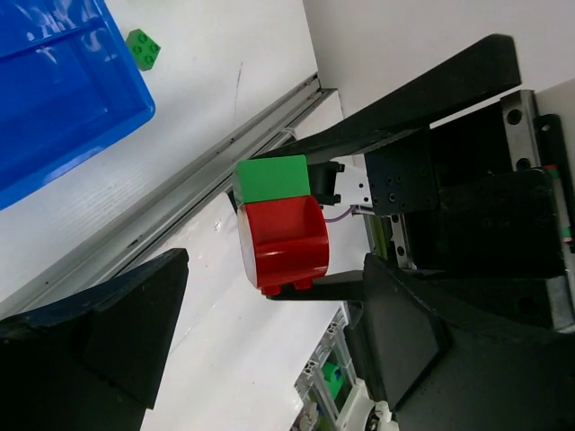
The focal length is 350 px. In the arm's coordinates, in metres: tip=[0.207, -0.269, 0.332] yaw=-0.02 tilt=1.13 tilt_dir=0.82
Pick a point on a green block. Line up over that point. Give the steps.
Green block: pixel (145, 49)
Where the gripper would land: (273, 258)
Error right in the image ≈ 0.136 m (as if seen from straight overhead; perspective puts the point's pixel left of the landing spot)
Error up in the image ≈ 0.175 m
Image right, in the arm's axes = (cos(yaw), sin(yaw)) = (cos(-0.02), sin(-0.02)) = (1.000, -0.020)
Image up, in the arm's axes = (-sin(yaw), cos(yaw)) = (0.020, 1.000)
Move = error right × image right + error up × image up = 0.136 × (1.000, -0.020) + 0.175 × (0.020, 1.000) = (0.140, 0.172) m
Target = tip + move = (0.207, -0.269) + (0.140, 0.172) = (0.347, -0.097) m
Distance to move = √(0.140² + 0.172²) = 0.222 m
Lined up before moving (within 0.02 m)? 0.222 ≥ 0.02, so no
